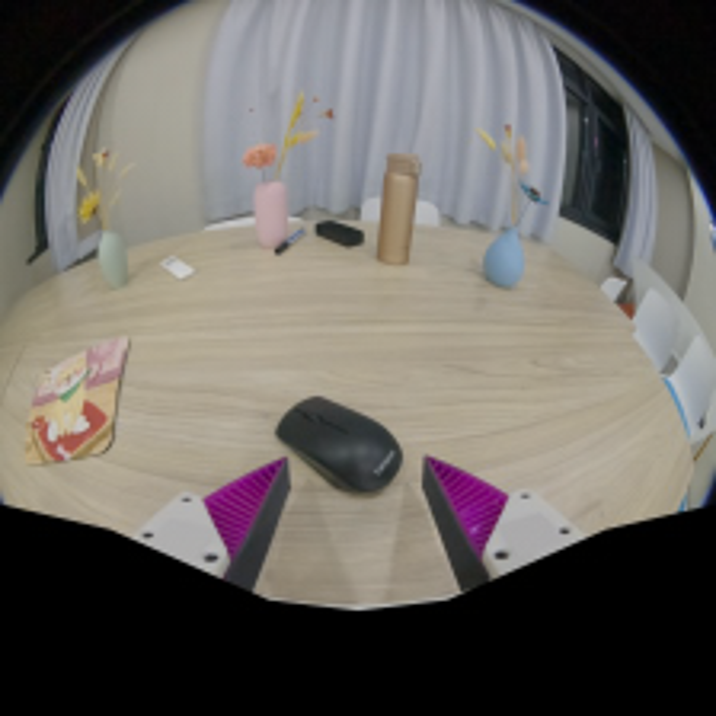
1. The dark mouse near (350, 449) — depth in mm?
Approx. 197 millimetres.
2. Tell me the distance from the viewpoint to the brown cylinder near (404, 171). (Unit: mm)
Approx. 394 millimetres.
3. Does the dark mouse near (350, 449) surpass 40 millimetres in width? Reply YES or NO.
YES.
